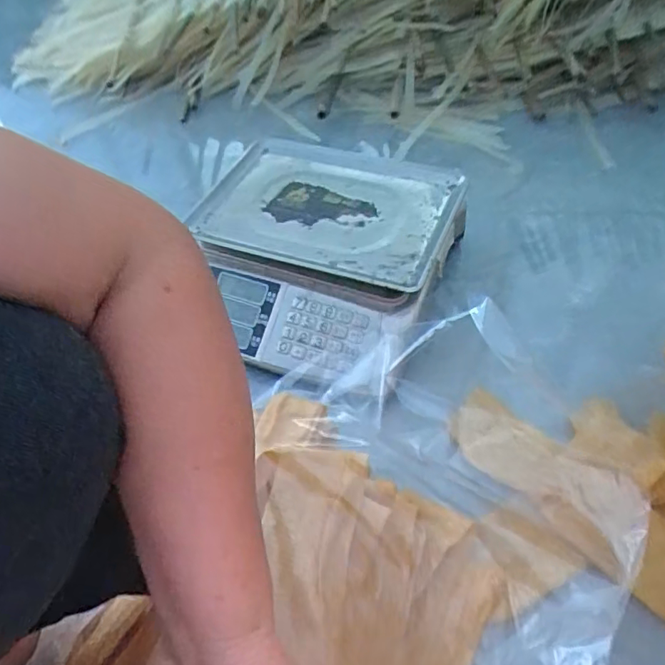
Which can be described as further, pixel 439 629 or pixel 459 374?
pixel 459 374

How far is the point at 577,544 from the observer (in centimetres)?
51.2

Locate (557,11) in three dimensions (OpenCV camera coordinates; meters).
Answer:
(0.404, -0.576, 0.958)

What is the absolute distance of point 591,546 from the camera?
0.51 meters

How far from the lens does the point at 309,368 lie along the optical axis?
646mm

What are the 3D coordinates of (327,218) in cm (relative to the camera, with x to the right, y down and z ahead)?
(-0.6, -15.4, 72.5)

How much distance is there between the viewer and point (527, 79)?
1012 millimetres

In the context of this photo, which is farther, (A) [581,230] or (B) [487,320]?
(A) [581,230]

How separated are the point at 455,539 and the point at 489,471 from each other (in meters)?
0.09

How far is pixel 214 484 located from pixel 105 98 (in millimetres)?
1126

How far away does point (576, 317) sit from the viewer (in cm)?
66.3

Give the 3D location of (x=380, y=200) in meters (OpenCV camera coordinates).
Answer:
(0.067, -0.183, 0.739)

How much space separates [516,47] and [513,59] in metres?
0.03

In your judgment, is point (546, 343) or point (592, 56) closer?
point (546, 343)

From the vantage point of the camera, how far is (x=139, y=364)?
26.1 centimetres

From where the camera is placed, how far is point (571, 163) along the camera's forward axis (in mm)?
913

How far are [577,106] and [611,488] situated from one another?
2.401ft

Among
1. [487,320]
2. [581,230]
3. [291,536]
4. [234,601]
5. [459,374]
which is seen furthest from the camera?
[581,230]

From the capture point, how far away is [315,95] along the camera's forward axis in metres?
1.05

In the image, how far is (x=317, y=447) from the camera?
491 mm

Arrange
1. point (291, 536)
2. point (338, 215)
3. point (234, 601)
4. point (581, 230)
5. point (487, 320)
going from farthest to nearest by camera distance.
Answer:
point (581, 230) → point (338, 215) → point (487, 320) → point (291, 536) → point (234, 601)

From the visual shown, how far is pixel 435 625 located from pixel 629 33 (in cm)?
101.1

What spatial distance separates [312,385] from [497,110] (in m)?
0.75
